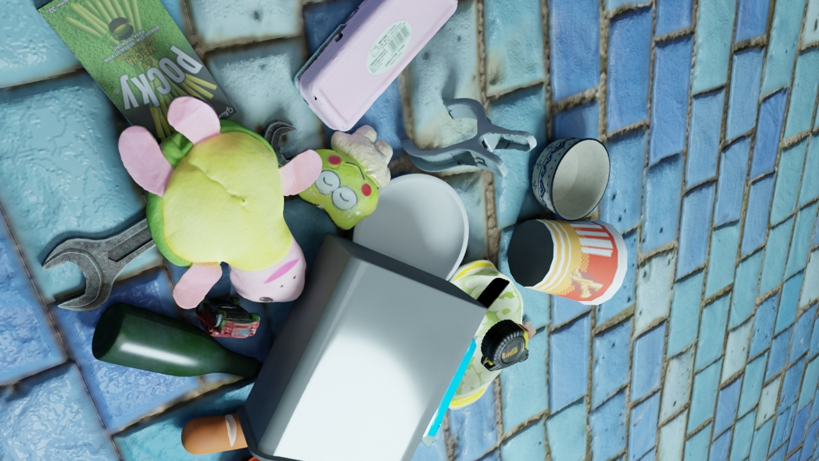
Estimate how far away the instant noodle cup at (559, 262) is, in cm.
83.0
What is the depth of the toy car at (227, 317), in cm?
58.0
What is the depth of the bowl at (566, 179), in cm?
81.6
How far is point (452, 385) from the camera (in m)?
0.757
